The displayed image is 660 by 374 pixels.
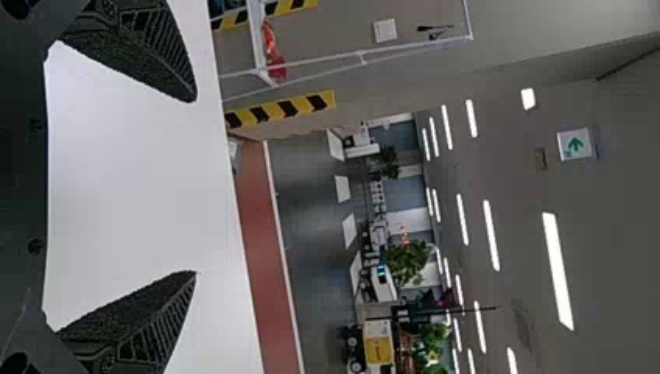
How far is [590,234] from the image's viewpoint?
2985 millimetres

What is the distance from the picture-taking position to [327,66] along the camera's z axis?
202.7cm

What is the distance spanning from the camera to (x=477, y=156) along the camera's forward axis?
6.221 meters

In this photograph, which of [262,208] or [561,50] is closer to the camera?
[561,50]

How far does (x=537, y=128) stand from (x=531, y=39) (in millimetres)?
2152

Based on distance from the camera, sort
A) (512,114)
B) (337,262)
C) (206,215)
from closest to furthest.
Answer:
1. (206,215)
2. (512,114)
3. (337,262)

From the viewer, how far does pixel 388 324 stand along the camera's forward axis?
5.196 meters

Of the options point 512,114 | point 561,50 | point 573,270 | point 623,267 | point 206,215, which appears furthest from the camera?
point 512,114

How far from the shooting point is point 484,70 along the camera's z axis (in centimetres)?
193.8

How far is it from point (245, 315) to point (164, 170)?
0.249 metres

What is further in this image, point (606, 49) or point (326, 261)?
point (326, 261)

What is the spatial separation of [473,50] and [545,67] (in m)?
0.525

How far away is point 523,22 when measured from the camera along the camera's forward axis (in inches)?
72.97

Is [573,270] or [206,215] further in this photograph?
[573,270]

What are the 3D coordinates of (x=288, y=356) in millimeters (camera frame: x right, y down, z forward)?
(-371, 1527, 3005)

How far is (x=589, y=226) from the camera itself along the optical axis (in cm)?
298.6

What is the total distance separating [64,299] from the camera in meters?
0.244

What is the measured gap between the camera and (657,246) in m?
2.235

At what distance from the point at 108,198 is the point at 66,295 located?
0.278 ft

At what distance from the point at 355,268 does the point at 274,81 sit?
5895mm

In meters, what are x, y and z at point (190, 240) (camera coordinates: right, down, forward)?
(-0.166, 0.066, 0.400)

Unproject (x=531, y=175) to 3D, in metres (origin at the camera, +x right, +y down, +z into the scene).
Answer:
(2.429, -0.123, 4.040)

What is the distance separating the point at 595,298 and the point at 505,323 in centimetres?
343.0
